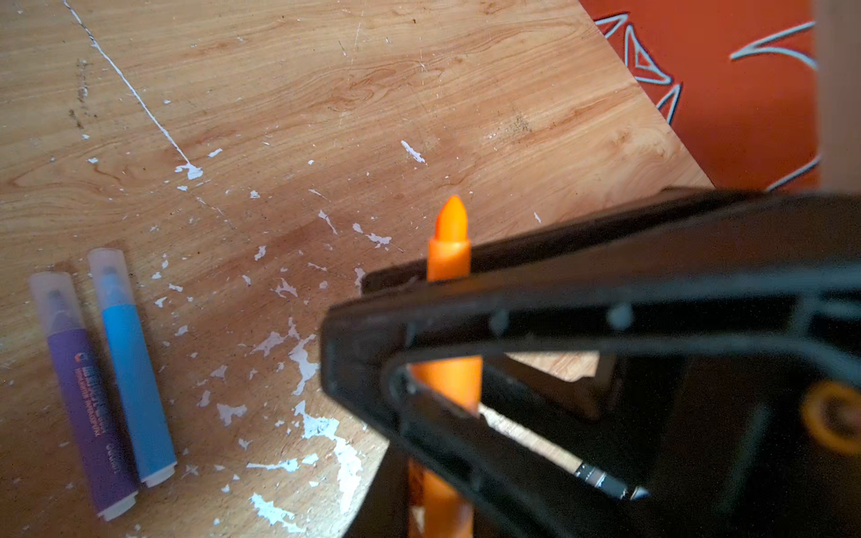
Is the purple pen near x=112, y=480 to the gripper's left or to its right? Left
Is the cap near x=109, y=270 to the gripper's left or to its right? Left
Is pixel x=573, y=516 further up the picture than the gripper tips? No
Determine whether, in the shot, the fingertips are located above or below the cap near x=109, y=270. Below
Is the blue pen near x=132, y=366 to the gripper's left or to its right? Left
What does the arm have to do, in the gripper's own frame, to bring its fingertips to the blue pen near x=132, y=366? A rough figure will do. Left by 177mm, then down by 45mm, then forward by 73mm
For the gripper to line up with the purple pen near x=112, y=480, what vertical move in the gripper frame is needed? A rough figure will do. Down by 83mm
